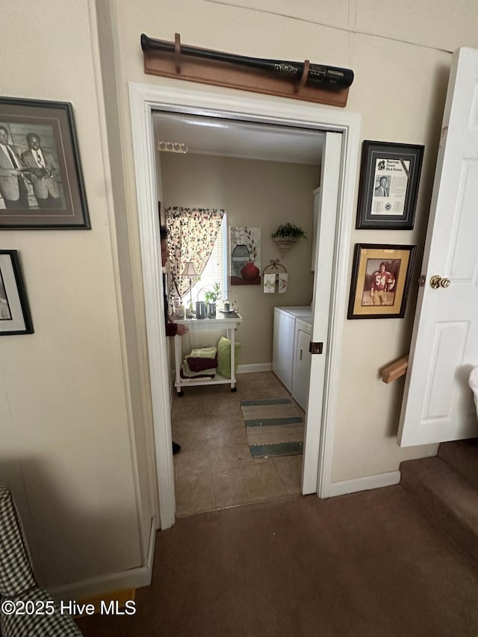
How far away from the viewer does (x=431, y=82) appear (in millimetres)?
1191

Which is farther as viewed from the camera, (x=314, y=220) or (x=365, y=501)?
(x=314, y=220)

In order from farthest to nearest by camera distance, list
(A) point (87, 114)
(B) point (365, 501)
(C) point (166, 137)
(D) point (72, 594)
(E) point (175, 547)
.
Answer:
(C) point (166, 137), (B) point (365, 501), (E) point (175, 547), (D) point (72, 594), (A) point (87, 114)

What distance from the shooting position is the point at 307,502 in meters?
1.56

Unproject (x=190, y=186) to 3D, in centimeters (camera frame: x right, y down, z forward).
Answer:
(-55, -148, 286)

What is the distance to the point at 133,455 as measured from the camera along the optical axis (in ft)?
3.40

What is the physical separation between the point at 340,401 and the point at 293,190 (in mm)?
2601

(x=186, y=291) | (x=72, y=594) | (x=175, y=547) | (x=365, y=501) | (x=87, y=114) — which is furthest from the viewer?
(x=186, y=291)

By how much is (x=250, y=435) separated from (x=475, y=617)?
1426 mm

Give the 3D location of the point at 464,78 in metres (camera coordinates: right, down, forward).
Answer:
(0.96, -1.03, 1.09)

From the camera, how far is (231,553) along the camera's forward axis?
1281mm

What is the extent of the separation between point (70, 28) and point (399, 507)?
8.43ft

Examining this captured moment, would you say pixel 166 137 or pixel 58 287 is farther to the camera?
pixel 166 137

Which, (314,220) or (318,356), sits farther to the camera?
(314,220)

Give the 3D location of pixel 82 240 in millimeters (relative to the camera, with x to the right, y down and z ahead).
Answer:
(-519, -258, 850)

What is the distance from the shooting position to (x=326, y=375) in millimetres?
1419

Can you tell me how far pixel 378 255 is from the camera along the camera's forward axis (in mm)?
1311

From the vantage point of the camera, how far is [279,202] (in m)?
3.10

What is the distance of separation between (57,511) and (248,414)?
1666 millimetres

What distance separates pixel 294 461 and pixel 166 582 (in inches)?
41.1

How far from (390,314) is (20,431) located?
5.72ft

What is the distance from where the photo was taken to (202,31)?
975 millimetres

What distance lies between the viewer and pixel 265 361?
11.3 ft
